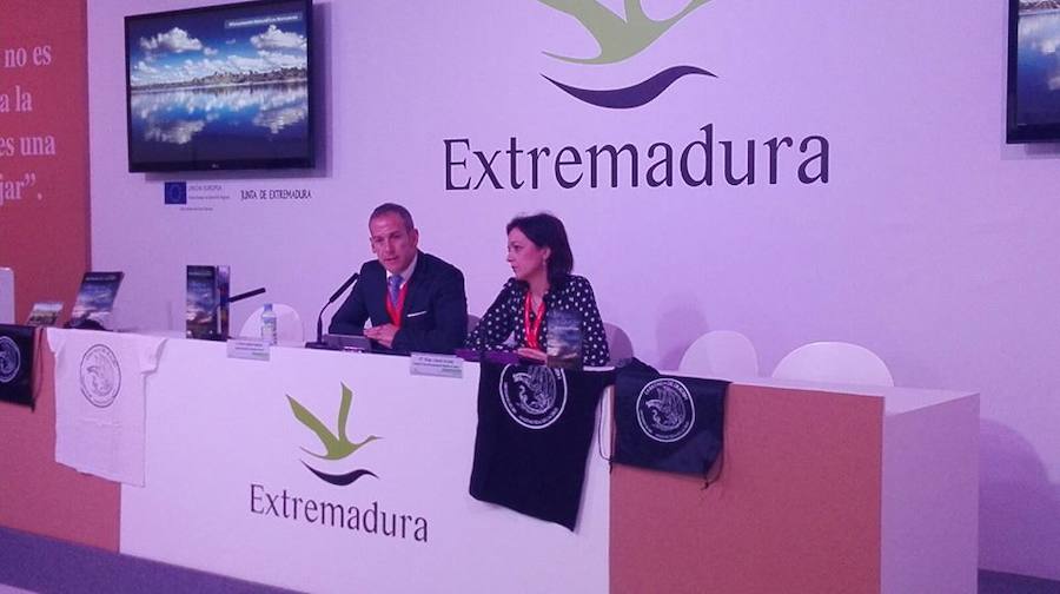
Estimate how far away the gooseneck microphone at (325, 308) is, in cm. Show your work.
Opposite edges: (354, 272), (317, 347)
Physical size parallel to the image plane ≈ 27.8 cm
Size in pixels = sqrt((354 - 317)^2 + (347 - 272)^2) = 84 px
Focal length ≈ 1130 px
Distance = focal length * physical size / size in pixels = 1130 * 27.8 / 84 = 374.0 cm
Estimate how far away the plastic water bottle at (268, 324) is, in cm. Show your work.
Opposite edges: (270, 303), (270, 344)
Physical size parallel to the image plane ≈ 13.7 cm
Size in pixels = 344 - 303 = 41 px
Distance = focal length * physical size / size in pixels = 1130 * 13.7 / 41 = 377.6 cm
